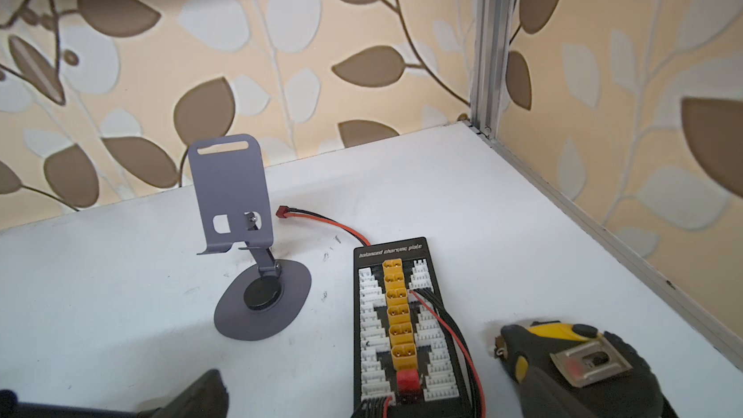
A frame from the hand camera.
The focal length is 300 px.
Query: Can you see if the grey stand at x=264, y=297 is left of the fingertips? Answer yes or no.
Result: Yes
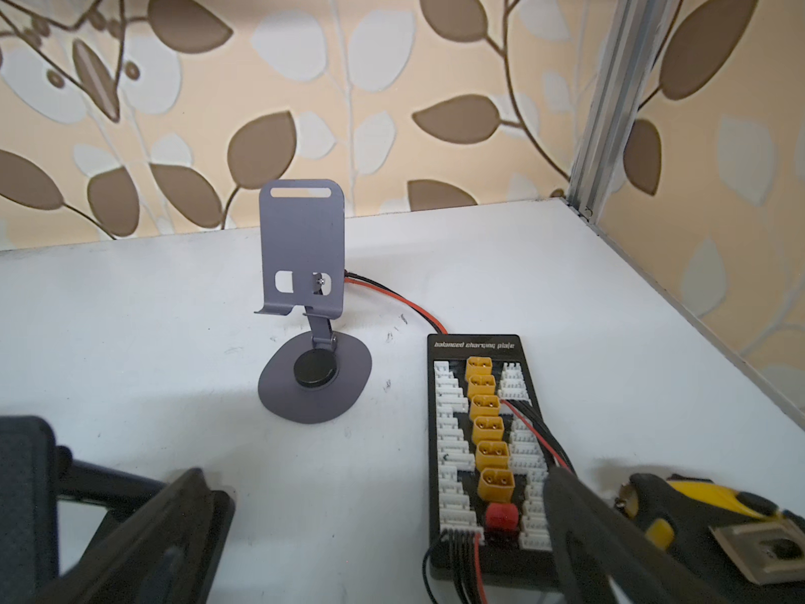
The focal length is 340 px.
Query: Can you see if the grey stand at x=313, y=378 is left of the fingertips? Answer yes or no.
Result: Yes
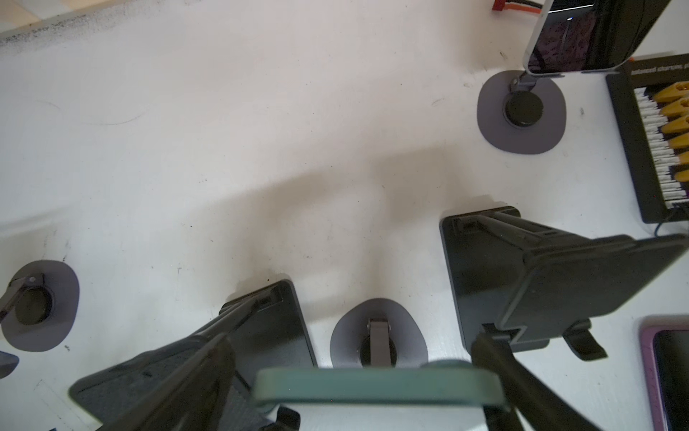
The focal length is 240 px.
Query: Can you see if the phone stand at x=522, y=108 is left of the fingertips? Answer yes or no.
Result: No
